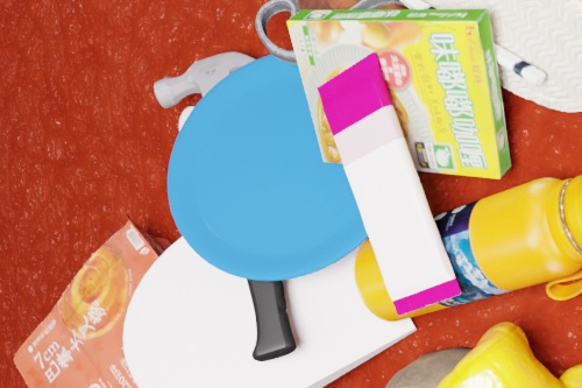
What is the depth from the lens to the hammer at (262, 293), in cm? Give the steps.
Edges: (208, 56), (255, 358)
Physical size across the line of sight ≈ 28.6 cm
Size in the image = sqrt((255 - 208)^2 + (358 - 56)^2) = 306 px
Focal length ≈ 1070 px
Distance = focal length * physical size / size in the image = 1070 * 28.6 / 306 = 100.0 cm
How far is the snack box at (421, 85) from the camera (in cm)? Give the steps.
Edges: (304, 92), (502, 92)
Physical size across the line of sight ≈ 15.6 cm
Size in the image = 502 - 304 = 198 px
Distance = focal length * physical size / size in the image = 1070 * 15.6 / 198 = 84.3 cm
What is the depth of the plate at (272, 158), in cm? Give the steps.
Edges: (227, 75), (315, 271)
Physical size across the line of sight ≈ 19.4 cm
Size in the image = sqrt((315 - 227)^2 + (271 - 75)^2) = 215 px
Distance = focal length * physical size / size in the image = 1070 * 19.4 / 215 = 96.5 cm
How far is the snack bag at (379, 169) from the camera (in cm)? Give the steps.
Edges: (344, 69), (429, 307)
Physical size across the line of sight ≈ 19.7 cm
Size in the image = sqrt((429 - 344)^2 + (307 - 69)^2) = 253 px
Distance = focal length * physical size / size in the image = 1070 * 19.7 / 253 = 83.3 cm
